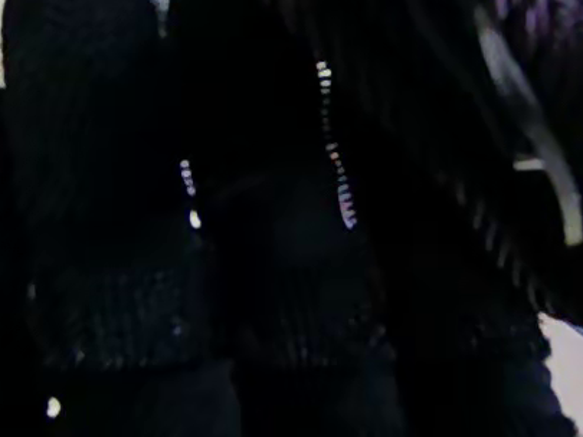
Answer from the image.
- depth from camera for the spot at (173, 319)
(in centimeters) Leave out the unit.
= 9.4
- Please report the distance between the lens and the spot at (577, 125). (in centimeters) Leave out the unit.
= 8.2
- Give the 3D distance separating the spot at (173, 319) and the spot at (52, 266). (in centimeters) Leave out the unit.
= 1.5
- camera to the spot at (534, 417) distance pls
(in centimeters) Leave out the unit.
= 10.3
- What's the length of the vector from the spot at (534, 417) to the spot at (35, 120), in centimeters? Leave out the unit.
= 7.2
- For this image, determine the depth of the spot at (52, 266). (in centimeters) Leave out the unit.
= 9.2
- How far away does the spot at (147, 245) sit from the point where this was shot, in centimeters? Leave out the unit.
= 9.4
